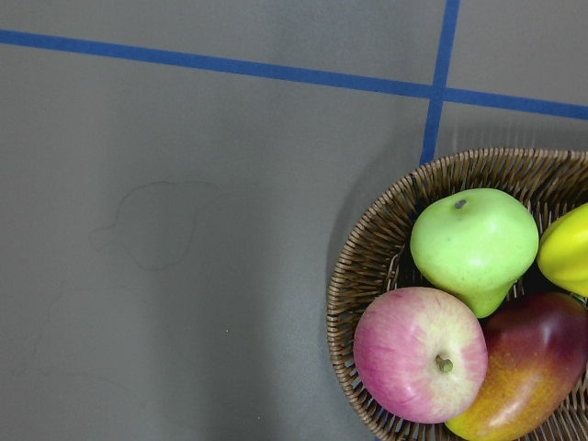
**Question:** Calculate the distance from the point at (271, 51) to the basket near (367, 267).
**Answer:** 17.6 centimetres

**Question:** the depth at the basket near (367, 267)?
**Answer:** 31.2 centimetres

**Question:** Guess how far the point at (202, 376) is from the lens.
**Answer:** 34.0 centimetres

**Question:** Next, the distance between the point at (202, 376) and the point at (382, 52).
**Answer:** 28.7 centimetres

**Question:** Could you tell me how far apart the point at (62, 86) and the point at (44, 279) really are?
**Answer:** 15.1 centimetres

